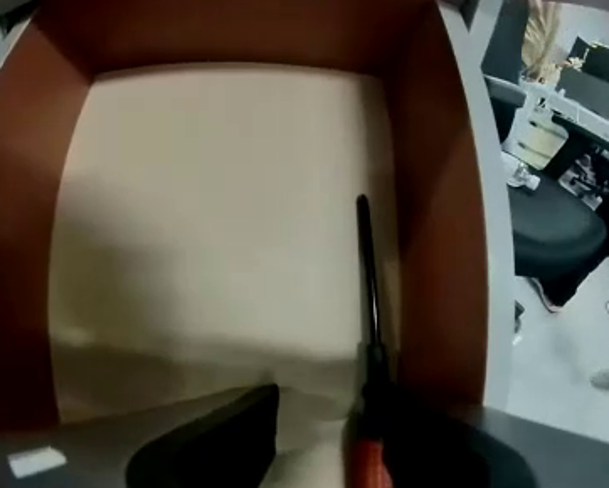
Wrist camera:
Find the screwdriver. Give the pixel, then the depth in centimeters. (370, 475), 9.2 cm
Which lies at the greater depth: the office chair or pixel (179, 307)? Answer in a sentence. I think the office chair.
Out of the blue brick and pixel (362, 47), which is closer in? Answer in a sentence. I can't see the blue brick here.
At what distance from the camera does pixel (165, 224) appear (centimeters)? Tell me briefly. 10.4 cm from the camera.
